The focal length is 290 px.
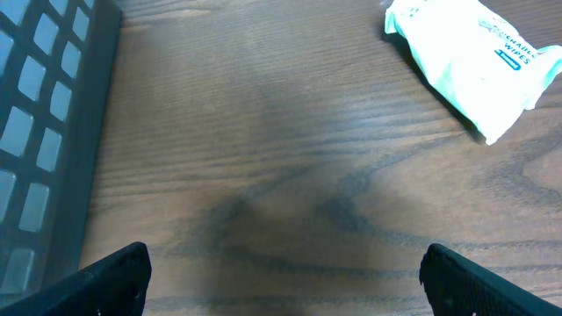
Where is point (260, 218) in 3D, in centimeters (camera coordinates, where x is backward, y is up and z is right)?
(-19.2, -4.0, -1.5)

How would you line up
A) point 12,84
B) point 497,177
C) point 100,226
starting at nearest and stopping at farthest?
point 12,84 < point 497,177 < point 100,226

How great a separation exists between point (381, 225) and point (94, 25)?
10.79 inches

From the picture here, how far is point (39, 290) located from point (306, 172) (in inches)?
6.78

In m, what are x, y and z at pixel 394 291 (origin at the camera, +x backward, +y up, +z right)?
(-0.164, -0.077, 0.065)

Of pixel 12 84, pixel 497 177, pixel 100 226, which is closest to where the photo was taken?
pixel 12 84

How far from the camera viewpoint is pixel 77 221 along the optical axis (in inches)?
7.79

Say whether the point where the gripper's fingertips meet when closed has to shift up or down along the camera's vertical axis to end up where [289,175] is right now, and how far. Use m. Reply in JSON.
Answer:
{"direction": "up", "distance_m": 0.022}

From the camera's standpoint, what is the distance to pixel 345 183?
19.2 cm

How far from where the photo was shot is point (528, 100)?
0.16 m

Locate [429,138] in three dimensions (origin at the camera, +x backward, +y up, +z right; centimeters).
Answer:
(-19.6, 1.4, 10.1)

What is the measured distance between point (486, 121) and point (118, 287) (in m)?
0.20

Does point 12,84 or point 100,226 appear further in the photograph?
point 100,226

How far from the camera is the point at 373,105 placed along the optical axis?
21.1 cm

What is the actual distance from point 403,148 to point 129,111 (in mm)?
222

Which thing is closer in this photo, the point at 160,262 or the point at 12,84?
the point at 12,84

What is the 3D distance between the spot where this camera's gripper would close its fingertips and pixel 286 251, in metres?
0.09

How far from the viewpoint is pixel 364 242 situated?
0.578ft

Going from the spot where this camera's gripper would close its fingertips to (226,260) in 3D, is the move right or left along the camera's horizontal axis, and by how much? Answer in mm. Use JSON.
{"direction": "left", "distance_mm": 36}

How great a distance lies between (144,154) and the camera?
0.22 meters

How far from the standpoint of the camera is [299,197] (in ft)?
0.63

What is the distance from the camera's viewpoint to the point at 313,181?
0.20m

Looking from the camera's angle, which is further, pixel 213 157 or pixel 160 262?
pixel 213 157

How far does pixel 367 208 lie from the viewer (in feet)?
0.60

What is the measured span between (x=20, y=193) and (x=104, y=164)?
0.07 metres

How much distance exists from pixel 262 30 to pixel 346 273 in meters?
0.21

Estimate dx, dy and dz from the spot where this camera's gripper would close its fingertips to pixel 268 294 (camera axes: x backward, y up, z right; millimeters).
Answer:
(-78, -49, -8)
